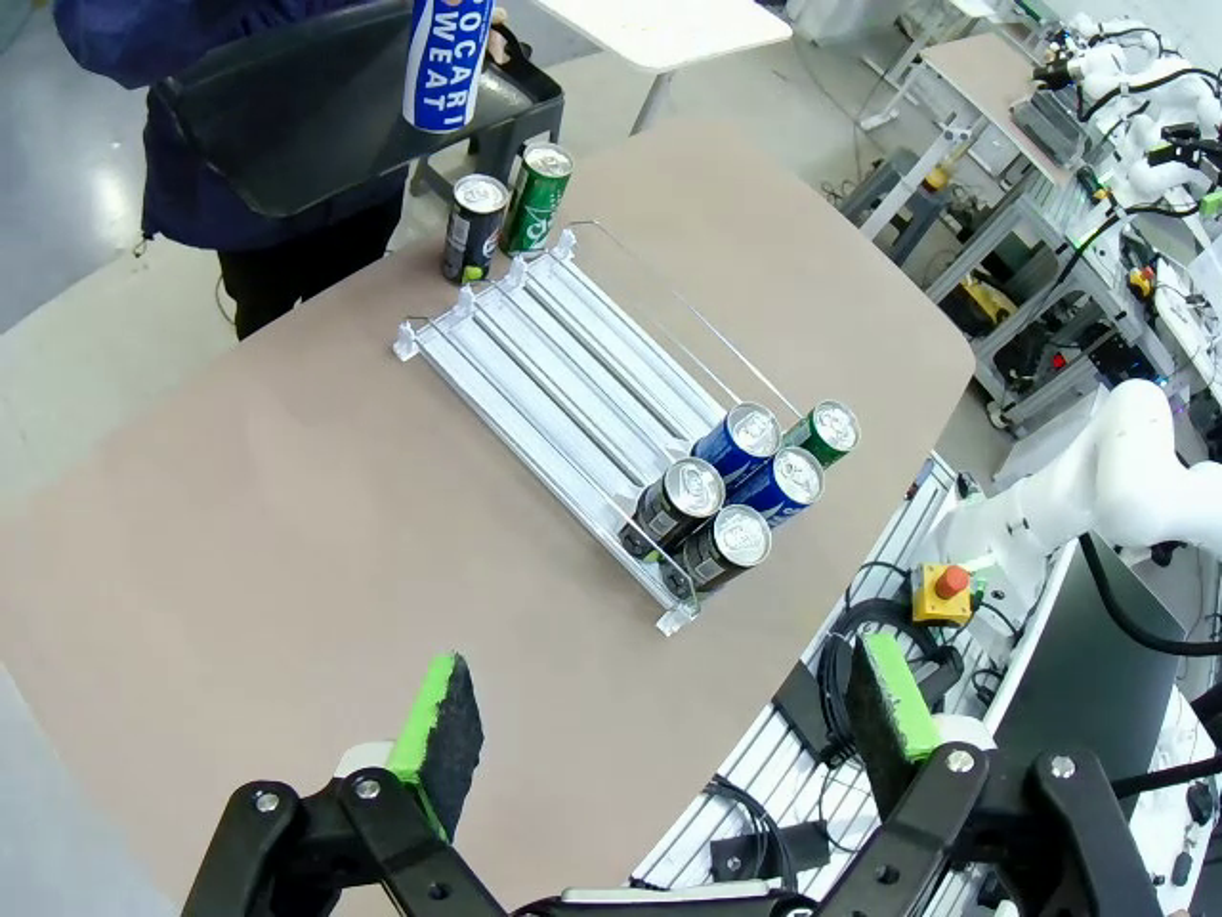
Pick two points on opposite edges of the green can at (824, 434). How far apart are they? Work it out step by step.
Real span ≈ 4.6 cm
Endpoints: (808, 417), (843, 455)
Span in the image = √((843 - 808)² + (455 - 417)²) = 52 px
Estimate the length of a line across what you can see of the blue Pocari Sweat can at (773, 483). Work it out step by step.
Real span ≈ 4.6 cm
Endpoints: (760, 469), (797, 510)
Span in the image = √((797 - 760)² + (510 - 469)²) = 55 px
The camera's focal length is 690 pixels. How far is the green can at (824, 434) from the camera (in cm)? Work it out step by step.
Distance = focal length · real span / span in the image = 690 · 4.6 / 52 = 61.0 cm
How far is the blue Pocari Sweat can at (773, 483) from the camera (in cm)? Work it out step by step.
Distance = focal length · real span / span in the image = 690 · 4.6 / 55 = 57.7 cm
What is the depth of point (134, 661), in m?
0.454
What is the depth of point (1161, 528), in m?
0.614
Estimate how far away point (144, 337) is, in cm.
144.0
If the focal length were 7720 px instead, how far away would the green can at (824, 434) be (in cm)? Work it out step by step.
Distance = focal length · real span / span in the image = 7720 · 4.6 / 52 = 682.9 cm
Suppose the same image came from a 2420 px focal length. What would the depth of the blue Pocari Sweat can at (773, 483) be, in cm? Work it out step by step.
Distance = focal length · real span / span in the image = 2420 · 4.6 / 55 = 202.4 cm
